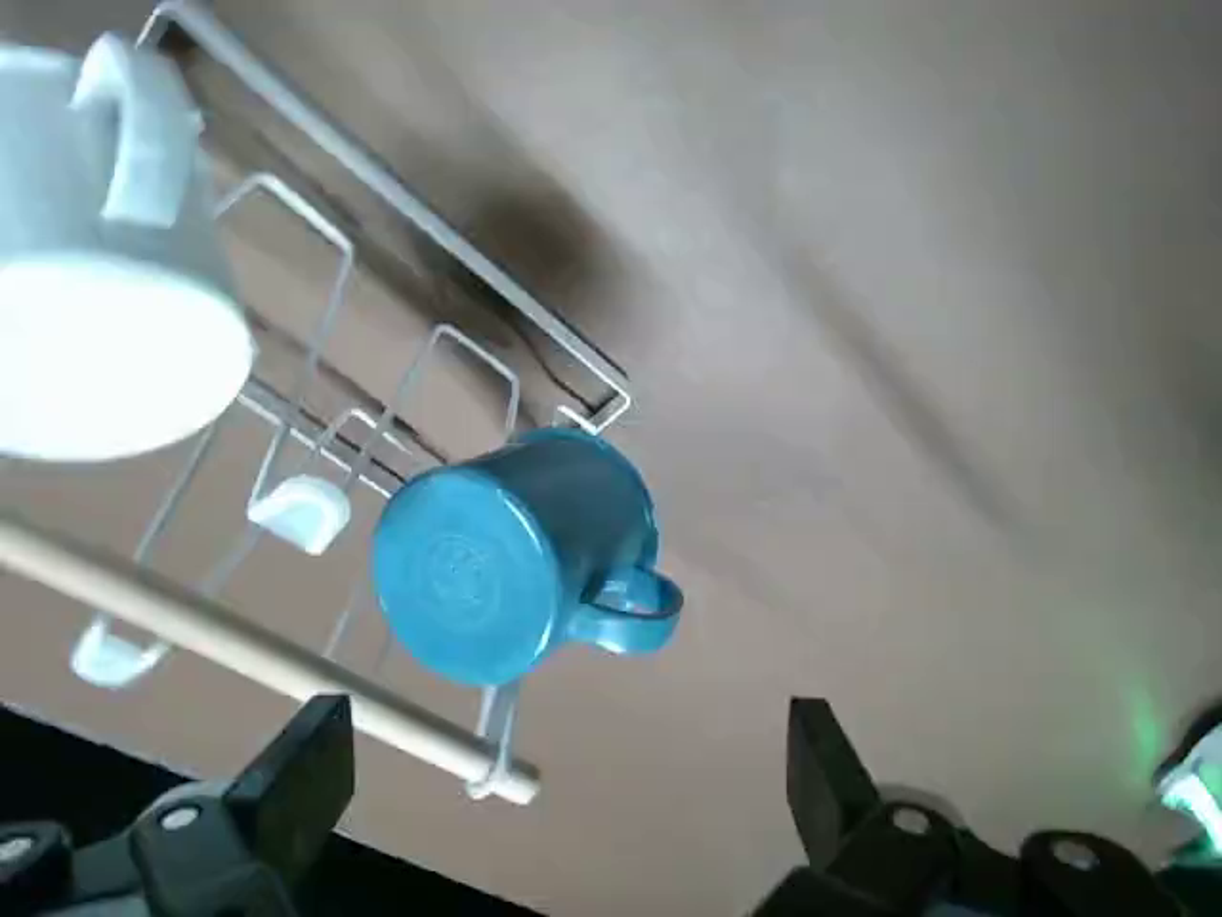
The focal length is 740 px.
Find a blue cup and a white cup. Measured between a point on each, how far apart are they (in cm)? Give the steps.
Blue cup: pixel (512, 554), depth ~ 19.9 cm
White cup: pixel (104, 325), depth ~ 15.3 cm
Difference across the image ~ 9.5 cm
Depth difference = 19.9 - 15.3 = 4.6 cm
Straight-line distance = sqrt(difference across the image**2 + depth difference**2) = sqrt(9.5**2 + 4.6**2) = 10.6 cm
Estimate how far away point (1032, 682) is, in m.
0.498
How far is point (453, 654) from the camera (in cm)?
21.4
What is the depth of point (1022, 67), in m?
0.263
